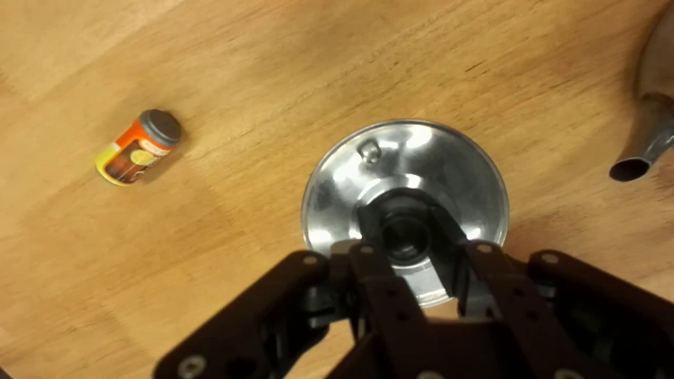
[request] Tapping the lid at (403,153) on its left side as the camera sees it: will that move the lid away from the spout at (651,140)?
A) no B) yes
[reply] A
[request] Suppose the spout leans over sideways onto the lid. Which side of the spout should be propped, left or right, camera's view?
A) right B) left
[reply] B
